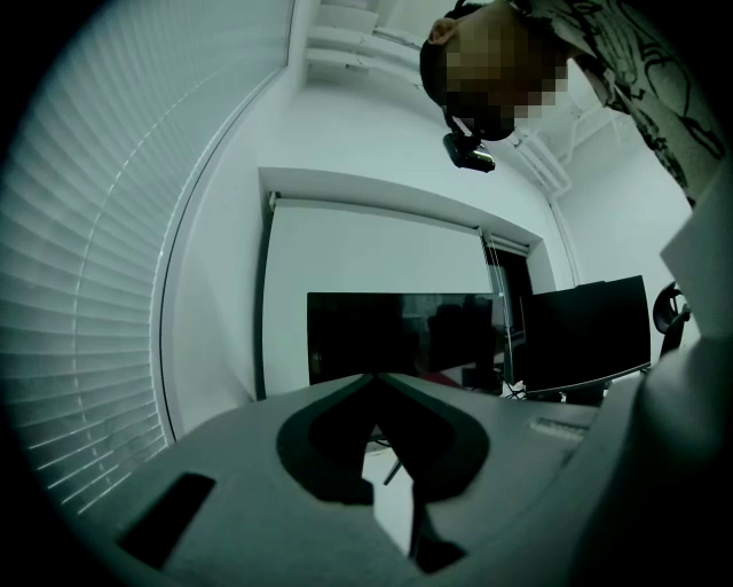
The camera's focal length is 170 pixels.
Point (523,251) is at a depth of 130.5 centimeters.
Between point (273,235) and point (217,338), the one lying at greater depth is point (273,235).
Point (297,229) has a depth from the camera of 69.6 centimeters.
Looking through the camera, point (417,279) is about 82.6 centimeters away.
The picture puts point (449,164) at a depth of 90.5 centimeters.
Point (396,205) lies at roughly 85.6 centimeters from the camera.
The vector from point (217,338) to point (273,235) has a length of 46.9 centimeters.
